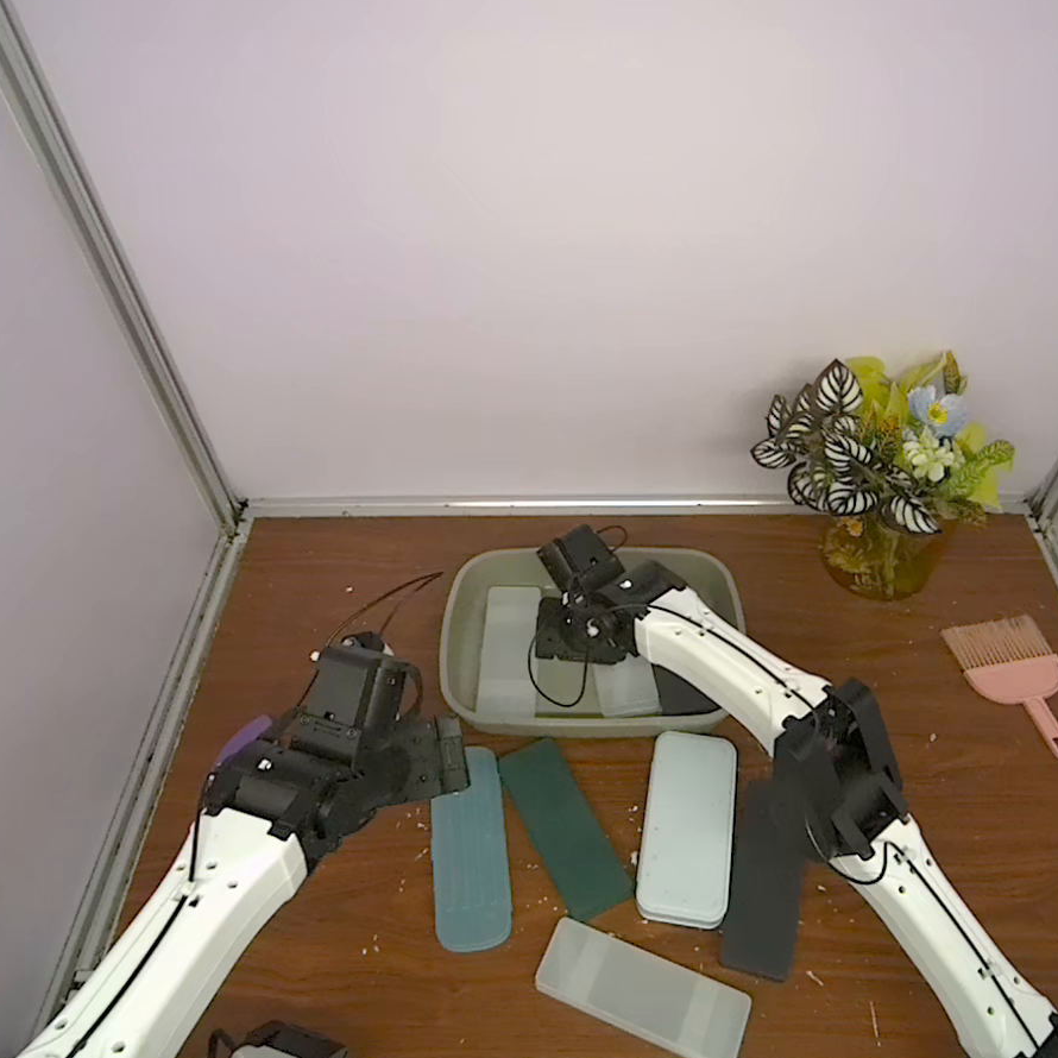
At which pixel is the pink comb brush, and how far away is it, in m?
(1008, 661), 1.062 m
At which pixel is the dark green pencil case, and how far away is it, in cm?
(583, 867), 89.9 cm
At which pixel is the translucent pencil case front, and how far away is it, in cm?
(659, 1001), 80.4 cm
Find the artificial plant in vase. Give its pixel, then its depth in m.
(890, 464), 0.931 m
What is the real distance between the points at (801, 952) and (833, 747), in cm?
26.0
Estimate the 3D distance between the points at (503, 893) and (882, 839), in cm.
38.6
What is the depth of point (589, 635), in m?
0.800
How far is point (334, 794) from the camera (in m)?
0.553
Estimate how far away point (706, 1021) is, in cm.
78.8
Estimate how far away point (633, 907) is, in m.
0.864
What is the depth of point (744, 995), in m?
0.795
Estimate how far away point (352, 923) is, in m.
0.870
